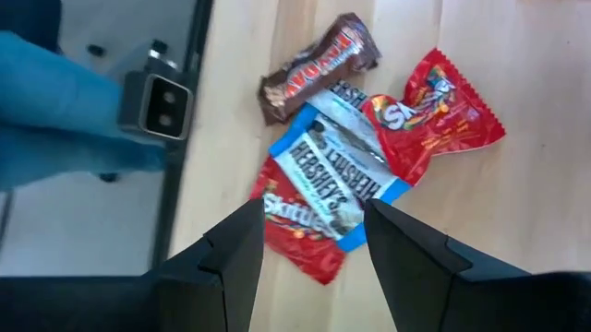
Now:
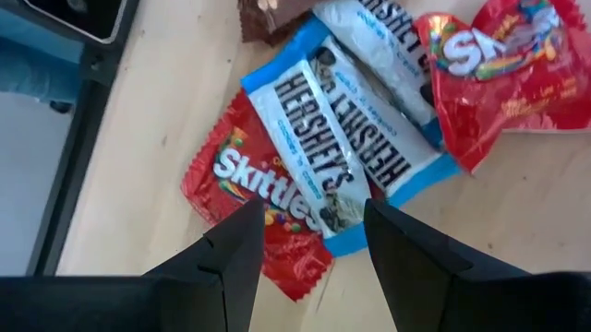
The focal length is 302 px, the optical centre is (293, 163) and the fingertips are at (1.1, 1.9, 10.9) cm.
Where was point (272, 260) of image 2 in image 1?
[306, 261]
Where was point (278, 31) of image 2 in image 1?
[288, 116]
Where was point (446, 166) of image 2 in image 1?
[403, 183]
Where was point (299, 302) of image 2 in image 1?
[328, 286]
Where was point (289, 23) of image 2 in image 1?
[293, 110]
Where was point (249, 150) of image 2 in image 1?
[281, 192]
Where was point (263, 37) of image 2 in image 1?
[278, 120]
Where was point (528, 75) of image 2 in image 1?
[433, 123]
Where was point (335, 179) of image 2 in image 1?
[336, 201]
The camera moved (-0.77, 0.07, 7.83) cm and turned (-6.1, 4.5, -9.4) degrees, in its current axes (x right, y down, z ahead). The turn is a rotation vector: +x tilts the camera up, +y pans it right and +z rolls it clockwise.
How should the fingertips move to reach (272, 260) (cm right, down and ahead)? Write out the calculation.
Match in image 1: (306, 261)
Lens distortion: small
Corrected for the turn = (306, 261) rotated by (6.1, -4.5, 9.4) degrees = (269, 226)
Parallax in y = 226 − 260 = -34 px
Pixels from centre = 226 − 163 = 63 px
Depth = (focal length × move down − pixels from centre × move ahead) ÷ parallax = (302 × 0.07 − 63 × 7.83) ÷ (-34) = (21.14 − 493.29) ÷ (-34) = -472.15 ÷ (-34) = 13.9 cm
Right of the camera = (x − centre x) × depth ÷ focal length = (272 − 293) × 13.9 ÷ 302 = -1.0 cm
Down from the camera = (y − centre y) × depth ÷ focal length = (260 − 163) × 13.9 ÷ 302 = 4.5 cm
Offset = (right, down, depth) − fingertips = (-1.0, 4.5, 13.9) − (1.1, 1.9, 10.9) = (-2.1, 2.6, 3.0) cm
Is that point where the fingertips would close? no
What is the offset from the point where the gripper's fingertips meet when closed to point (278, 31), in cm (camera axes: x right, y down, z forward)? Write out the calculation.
Match in image 1: (288, 116)
Lens distortion: small
Corrected for the turn = (288, 116) rotated by (6.1, -4.5, 9.4) degrees = (275, 80)
Parallax in y = 80 − 31 = 49 px
Pixels from centre = 80 − 163 = -83 px
Depth = (focal length × move down − pixels from centre × move ahead) ÷ parallax = (302 × 0.07 − (-83) × 7.83) ÷ 49 = (21.14 − (-649.89)) ÷ 49 = 671.03 ÷ 49 = 13.7 cm
Right of the camera = (x − centre x) × depth ÷ focal length = (278 − 293) × 13.7 ÷ 302 = -0.7 cm
Down from the camera = (y − centre y) × depth ÷ focal length = (31 − 163) × 13.7 ÷ 302 = -6.0 cm
Offset = (right, down, depth) − fingertips = (-0.7, -6.0, 13.7) − (1.1, 1.9, 10.9) = (-1.8, -7.9, 2.8) cm
Is that point where the fingertips would close? no
